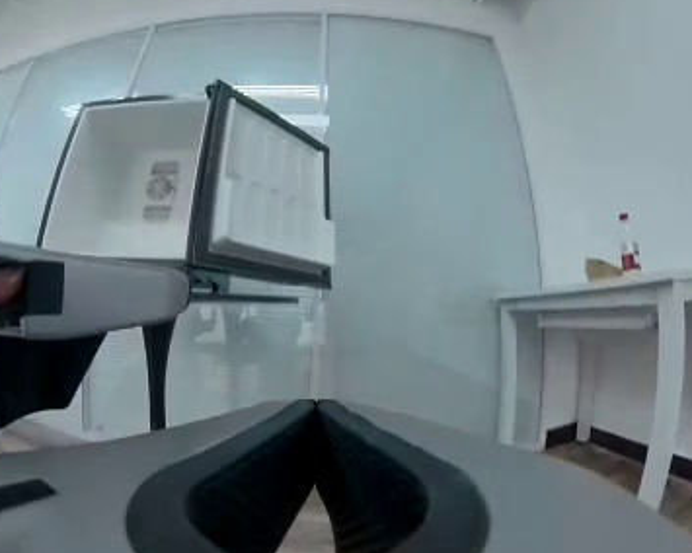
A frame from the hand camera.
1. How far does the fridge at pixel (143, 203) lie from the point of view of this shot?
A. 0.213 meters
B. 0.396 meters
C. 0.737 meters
C
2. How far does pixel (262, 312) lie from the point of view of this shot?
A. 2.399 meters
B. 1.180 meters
B
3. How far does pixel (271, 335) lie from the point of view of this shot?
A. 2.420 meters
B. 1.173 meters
B
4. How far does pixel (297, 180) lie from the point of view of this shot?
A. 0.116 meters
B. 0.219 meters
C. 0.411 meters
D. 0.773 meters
D
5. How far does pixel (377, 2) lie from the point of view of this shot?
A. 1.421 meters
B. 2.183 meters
A
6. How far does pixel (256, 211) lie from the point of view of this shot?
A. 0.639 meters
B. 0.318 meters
A
